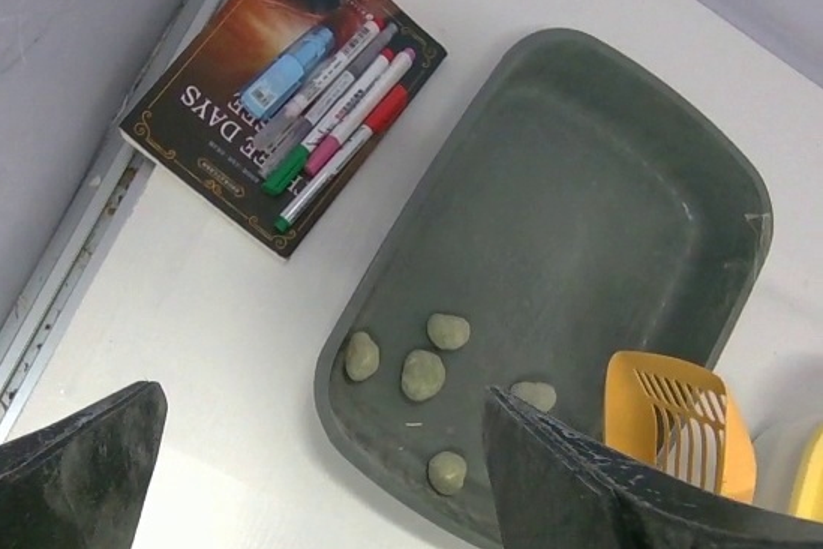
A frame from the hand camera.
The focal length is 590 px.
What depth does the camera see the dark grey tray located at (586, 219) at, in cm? 48.2
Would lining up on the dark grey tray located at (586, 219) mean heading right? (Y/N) Y
